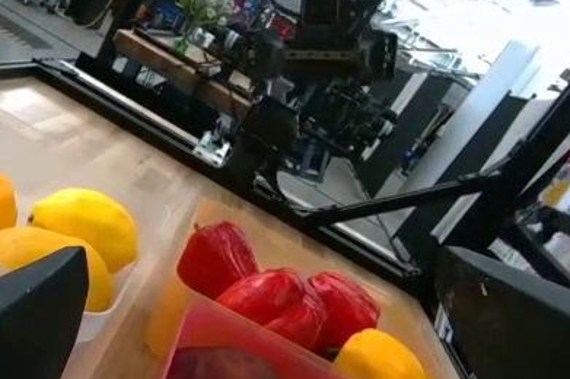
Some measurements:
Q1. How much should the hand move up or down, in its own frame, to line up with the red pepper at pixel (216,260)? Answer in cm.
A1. You'd move 15.0 centimetres down.

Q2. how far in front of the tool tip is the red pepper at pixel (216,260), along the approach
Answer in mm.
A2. 281 millimetres.

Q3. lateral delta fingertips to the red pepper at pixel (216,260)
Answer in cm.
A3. Best guess: 1.9 centimetres to the left.

